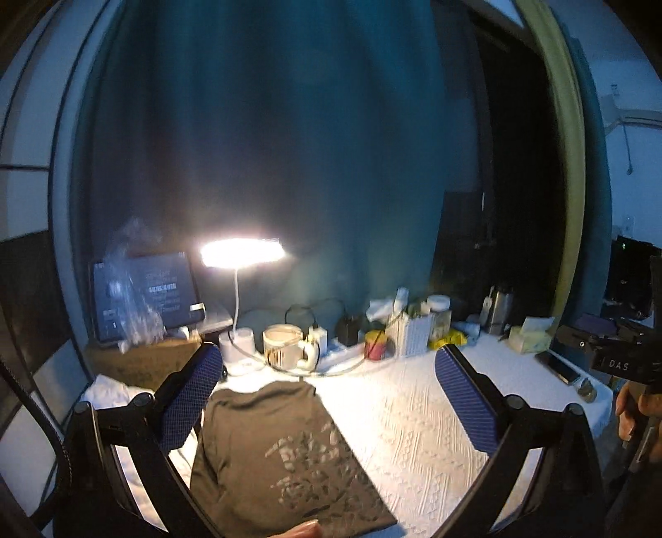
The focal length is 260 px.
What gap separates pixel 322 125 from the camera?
18.36 inches

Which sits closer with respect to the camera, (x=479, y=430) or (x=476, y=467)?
(x=479, y=430)

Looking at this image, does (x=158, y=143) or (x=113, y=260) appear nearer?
(x=113, y=260)

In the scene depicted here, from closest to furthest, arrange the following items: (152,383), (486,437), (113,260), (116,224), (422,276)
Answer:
(486,437) → (113,260) → (152,383) → (116,224) → (422,276)

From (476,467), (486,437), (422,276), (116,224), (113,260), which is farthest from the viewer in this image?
(422,276)

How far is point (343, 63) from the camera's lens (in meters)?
0.41

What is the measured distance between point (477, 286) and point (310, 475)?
809 mm

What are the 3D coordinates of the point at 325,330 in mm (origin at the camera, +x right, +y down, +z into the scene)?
(-10, 145, 646)

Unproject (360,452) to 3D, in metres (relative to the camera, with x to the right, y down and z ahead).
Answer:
(0.051, 0.293, 0.344)

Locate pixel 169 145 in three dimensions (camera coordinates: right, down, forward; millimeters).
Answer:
(-348, -281, 421)

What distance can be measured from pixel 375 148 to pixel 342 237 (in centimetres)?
21.4

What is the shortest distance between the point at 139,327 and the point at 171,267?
15.1 cm

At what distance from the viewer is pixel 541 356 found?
513 millimetres

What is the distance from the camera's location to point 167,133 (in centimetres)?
41.1

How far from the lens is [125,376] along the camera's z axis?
1.157 ft

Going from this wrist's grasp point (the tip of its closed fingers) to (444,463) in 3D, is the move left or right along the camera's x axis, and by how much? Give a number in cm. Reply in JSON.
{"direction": "right", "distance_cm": 18.9}

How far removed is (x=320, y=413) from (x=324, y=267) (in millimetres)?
318

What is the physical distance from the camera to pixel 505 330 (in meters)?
0.67

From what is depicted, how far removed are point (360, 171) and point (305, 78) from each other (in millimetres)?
246

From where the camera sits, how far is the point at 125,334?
0.34 m

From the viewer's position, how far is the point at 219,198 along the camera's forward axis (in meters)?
0.48

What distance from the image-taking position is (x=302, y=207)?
525mm

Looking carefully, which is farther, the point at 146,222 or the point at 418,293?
the point at 418,293

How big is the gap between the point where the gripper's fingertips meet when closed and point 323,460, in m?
0.31

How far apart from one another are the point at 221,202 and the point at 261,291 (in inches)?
8.90

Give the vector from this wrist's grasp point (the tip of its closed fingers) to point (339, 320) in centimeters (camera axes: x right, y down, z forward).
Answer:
(2.6, 8.4, 51.2)

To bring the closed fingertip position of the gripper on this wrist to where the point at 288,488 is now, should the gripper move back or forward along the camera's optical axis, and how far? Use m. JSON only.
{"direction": "forward", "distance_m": 0.122}
